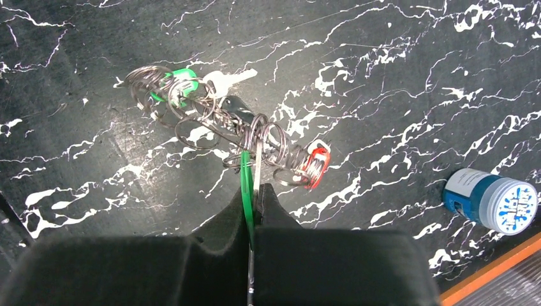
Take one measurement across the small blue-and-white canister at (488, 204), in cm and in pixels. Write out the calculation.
Actual size ≈ 6.1 cm
Opposite edges: (483, 225), (496, 174)
Size in pixels = √((496 - 483)² + (225 - 174)²) = 53 px
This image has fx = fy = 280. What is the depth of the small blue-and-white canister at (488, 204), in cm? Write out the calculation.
Distance = focal length · actual size / size in pixels = 280 · 6.1 / 53 = 32.2 cm
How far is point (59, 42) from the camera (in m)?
0.229
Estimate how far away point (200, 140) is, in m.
0.274
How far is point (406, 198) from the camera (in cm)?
35.3
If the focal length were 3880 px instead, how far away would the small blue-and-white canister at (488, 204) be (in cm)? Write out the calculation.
Distance = focal length · actual size / size in pixels = 3880 · 6.1 / 53 = 446.6 cm
